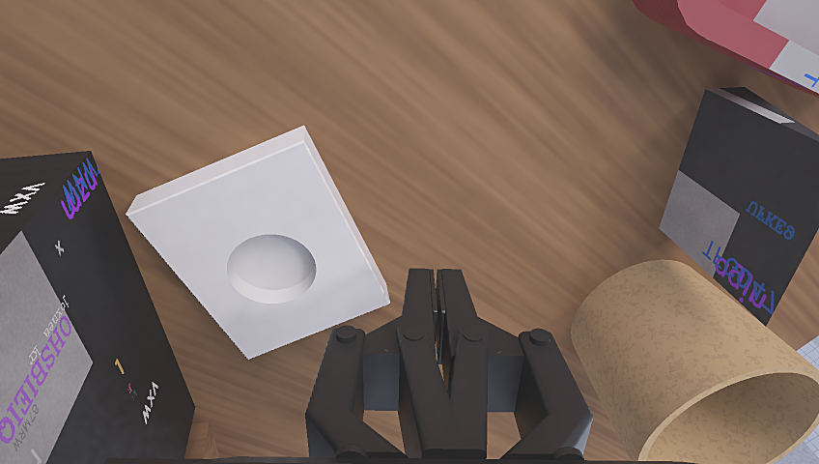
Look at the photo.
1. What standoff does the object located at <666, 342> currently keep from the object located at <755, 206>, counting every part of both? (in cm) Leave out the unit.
1.2
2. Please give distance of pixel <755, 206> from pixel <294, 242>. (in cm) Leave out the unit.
13.9
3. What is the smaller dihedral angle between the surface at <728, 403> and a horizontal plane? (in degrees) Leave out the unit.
86
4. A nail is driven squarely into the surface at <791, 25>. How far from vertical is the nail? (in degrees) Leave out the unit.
0
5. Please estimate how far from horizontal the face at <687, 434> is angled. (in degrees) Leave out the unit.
87
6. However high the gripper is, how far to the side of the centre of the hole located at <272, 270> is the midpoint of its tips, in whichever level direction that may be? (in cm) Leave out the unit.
4.7
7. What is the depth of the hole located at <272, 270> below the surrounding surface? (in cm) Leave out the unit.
0.7
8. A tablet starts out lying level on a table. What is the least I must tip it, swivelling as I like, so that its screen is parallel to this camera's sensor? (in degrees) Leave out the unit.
34
